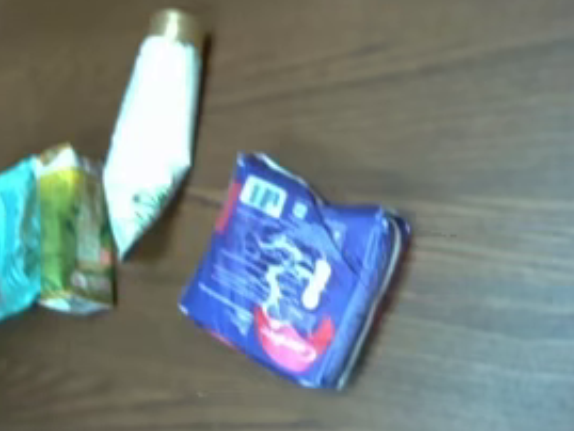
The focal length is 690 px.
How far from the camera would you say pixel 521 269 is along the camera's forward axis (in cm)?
45.5

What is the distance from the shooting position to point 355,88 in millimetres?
534

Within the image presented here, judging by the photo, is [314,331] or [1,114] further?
[1,114]

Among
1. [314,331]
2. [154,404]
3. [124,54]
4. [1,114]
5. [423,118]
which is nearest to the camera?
[314,331]

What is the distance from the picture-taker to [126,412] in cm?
55.6

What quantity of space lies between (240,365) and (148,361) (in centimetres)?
8.3

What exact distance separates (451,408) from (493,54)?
0.248 metres

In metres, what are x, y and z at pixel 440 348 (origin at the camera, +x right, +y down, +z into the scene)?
(0.102, 0.088, 0.466)

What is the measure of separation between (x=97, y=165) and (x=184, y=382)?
0.682 ft

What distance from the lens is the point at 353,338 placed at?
448 millimetres

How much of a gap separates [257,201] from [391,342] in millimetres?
134

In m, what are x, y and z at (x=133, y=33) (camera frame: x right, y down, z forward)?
(-0.145, -0.172, 0.644)

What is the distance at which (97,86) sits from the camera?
2.123 ft

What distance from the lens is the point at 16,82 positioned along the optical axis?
0.694 metres

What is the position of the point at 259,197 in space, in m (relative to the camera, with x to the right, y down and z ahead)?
(-0.020, -0.013, 0.478)

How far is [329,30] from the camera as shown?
1.824 ft

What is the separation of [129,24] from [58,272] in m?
0.254

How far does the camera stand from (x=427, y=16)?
1.716 ft

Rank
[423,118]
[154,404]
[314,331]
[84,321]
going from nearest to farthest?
[314,331]
[423,118]
[154,404]
[84,321]

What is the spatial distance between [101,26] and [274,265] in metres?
0.346

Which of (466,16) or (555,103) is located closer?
(555,103)

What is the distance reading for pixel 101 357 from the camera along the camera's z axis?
0.577m

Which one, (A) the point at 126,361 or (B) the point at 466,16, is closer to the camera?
(B) the point at 466,16
